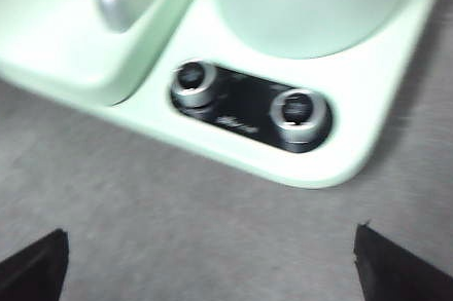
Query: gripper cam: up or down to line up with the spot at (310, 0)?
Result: up
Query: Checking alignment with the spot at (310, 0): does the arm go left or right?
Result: right
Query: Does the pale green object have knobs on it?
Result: Yes, it does.
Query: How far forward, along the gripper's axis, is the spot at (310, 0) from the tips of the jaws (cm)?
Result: 20.0 cm
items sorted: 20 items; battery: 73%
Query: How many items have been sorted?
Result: 20 items
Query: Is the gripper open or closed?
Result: The gripper is open, with its two fingers wide apart.
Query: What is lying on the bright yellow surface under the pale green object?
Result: The surface under the pale green object is grey, not yellow.
